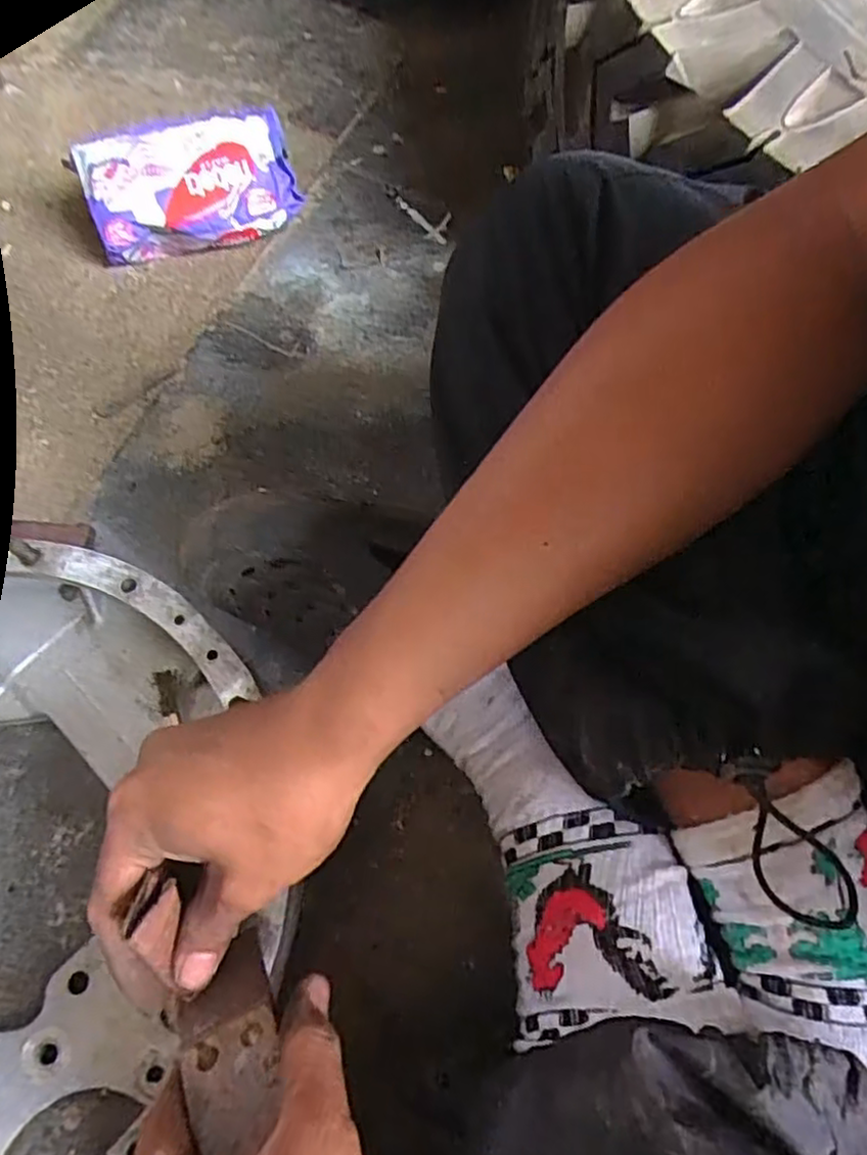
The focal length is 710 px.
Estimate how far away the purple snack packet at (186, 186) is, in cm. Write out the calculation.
Opposite edges: (88, 210), (288, 159)
Physical size ≈ 16.2 cm
Size in the image = √((288 - 88)² + (210 - 159)²) = 206 px
Depth = focal length · physical size / size in the image = 710 · 16.2 / 206 = 55.8 cm
